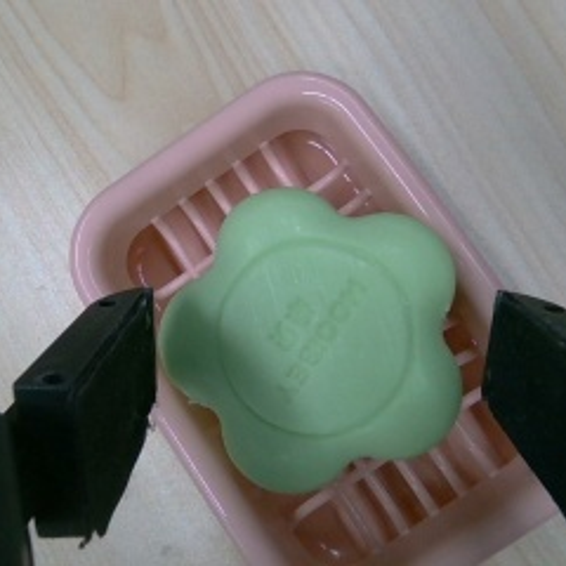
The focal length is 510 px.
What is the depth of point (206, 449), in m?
0.121
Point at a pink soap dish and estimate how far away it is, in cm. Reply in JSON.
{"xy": [435, 508], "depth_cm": 12.9}
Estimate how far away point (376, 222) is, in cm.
10.5
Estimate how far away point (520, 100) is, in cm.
15.1
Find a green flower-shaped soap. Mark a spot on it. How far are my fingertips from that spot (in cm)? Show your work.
Where the fingertips would meet: at (311, 312), depth ~ 11.2 cm
Green flower-shaped soap: at (303, 347), depth ~ 10.1 cm
Ahead = object depth - fingertip depth = 10.1 - 11.2 = -1.1 cm
Right of the fingertips ~ -0.2 cm
Down from the fingertips ~ 0.6 cm
Total distance = sqrt(ahead**2 + right**2 + down**2) = sqrt((-1.1)**2 + (-0.2)**2 + 0.6**2) = 1.3 cm
